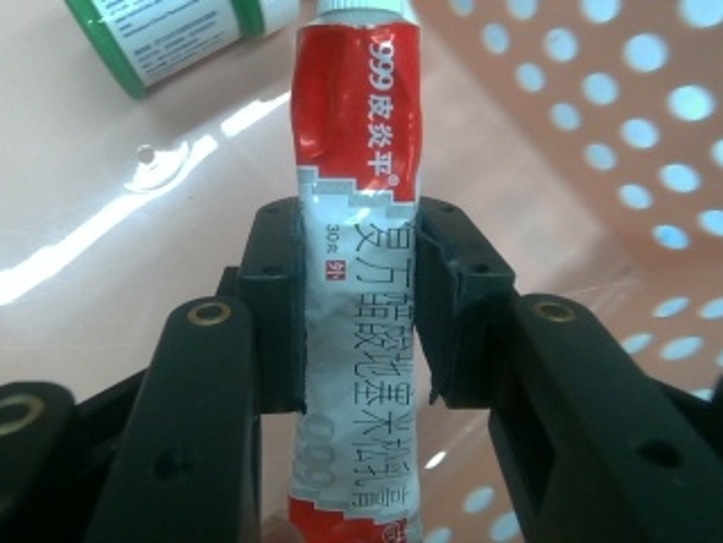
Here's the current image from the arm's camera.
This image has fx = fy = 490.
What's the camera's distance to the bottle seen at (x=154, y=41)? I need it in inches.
Estimated at 4.9 in.
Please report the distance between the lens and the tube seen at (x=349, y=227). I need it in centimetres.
Somewhere near 8.8 cm.
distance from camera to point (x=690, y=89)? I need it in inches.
The depth is 4.4 in.
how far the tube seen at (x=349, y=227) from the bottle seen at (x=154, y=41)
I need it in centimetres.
It's about 8.1 cm.
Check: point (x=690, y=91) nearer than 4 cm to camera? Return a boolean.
false
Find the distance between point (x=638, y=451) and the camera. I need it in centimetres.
Maybe 5.4 cm.
